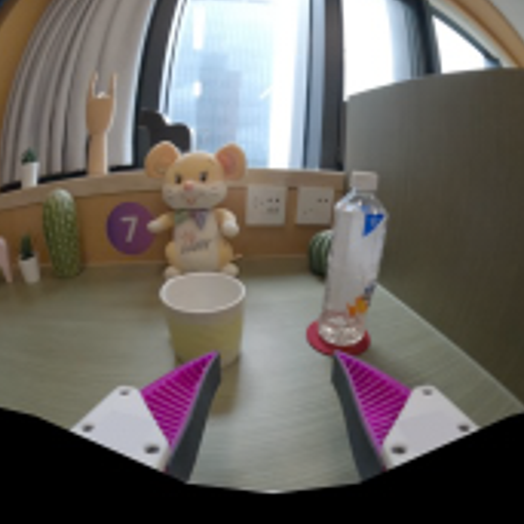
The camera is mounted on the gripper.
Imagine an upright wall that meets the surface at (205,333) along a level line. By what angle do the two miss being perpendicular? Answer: Approx. 86 deg
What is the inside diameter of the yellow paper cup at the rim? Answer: Approx. 3.4in
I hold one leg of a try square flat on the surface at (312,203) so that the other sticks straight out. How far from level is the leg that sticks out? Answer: Approx. 1 deg
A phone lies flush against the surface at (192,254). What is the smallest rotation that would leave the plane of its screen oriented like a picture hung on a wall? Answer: Approx. 16 deg
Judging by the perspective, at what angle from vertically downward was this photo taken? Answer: Approx. 68 deg
